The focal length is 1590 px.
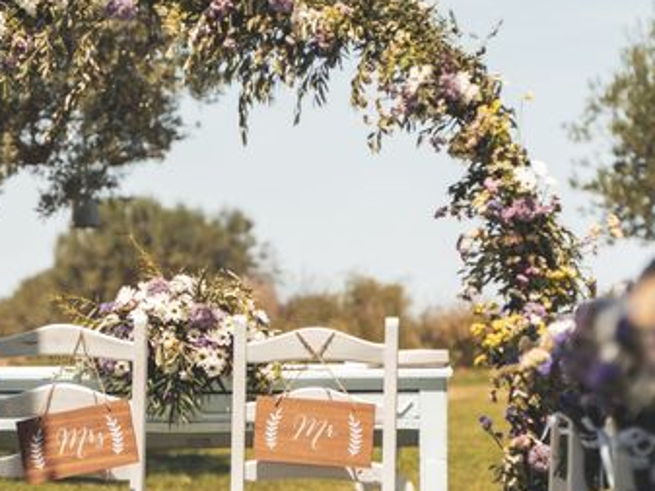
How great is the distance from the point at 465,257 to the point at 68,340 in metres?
2.33

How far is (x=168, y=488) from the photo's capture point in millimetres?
14103

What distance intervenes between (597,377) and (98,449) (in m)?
3.47

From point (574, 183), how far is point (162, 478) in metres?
11.5

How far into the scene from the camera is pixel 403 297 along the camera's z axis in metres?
23.7

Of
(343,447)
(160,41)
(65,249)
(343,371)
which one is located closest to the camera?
(343,447)

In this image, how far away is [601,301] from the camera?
259 centimetres

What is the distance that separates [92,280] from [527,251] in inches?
1286

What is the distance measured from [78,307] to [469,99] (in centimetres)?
204

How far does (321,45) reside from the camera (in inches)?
295

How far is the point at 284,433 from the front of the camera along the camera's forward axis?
570 cm

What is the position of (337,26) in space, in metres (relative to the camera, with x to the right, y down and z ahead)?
(0.05, -1.03, 7.49)

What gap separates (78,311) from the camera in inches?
272

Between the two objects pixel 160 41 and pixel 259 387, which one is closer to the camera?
pixel 259 387

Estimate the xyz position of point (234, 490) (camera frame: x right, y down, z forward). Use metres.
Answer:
(-0.34, 0.90, 5.81)

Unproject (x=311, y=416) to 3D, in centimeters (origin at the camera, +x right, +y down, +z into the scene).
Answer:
(-6, 61, 571)

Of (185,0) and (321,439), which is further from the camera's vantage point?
(185,0)

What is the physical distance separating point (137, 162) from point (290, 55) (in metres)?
8.40

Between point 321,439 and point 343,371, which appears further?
point 343,371

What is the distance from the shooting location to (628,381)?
2.41 meters

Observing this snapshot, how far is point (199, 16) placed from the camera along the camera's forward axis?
774 centimetres

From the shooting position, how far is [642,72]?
24078 mm

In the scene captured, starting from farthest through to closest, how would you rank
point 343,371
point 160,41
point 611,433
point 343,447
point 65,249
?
1. point 65,249
2. point 160,41
3. point 343,371
4. point 343,447
5. point 611,433
